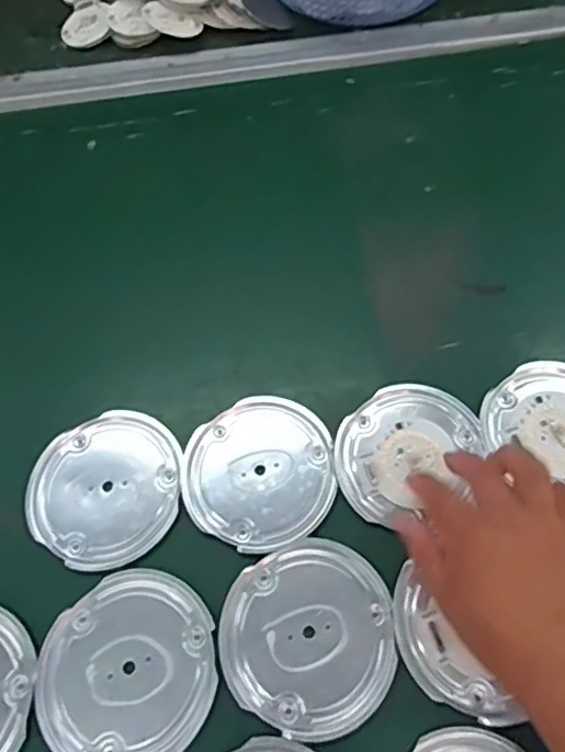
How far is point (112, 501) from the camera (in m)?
0.428
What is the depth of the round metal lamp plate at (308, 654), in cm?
38.3
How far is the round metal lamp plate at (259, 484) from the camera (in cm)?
43.9
